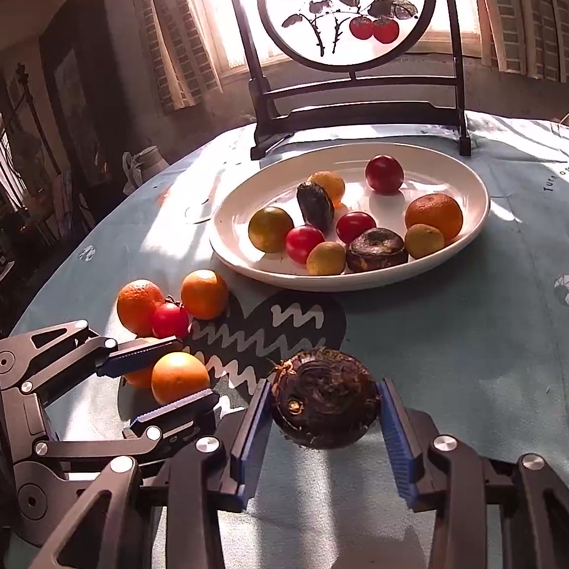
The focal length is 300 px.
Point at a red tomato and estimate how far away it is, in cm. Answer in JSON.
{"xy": [303, 238], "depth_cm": 22.2}
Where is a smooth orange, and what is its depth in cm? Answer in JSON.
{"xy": [204, 289], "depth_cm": 21.1}
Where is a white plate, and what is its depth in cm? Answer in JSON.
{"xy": [429, 171], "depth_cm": 30.0}
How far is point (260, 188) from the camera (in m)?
0.33
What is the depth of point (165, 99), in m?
0.85
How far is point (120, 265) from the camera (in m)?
0.32
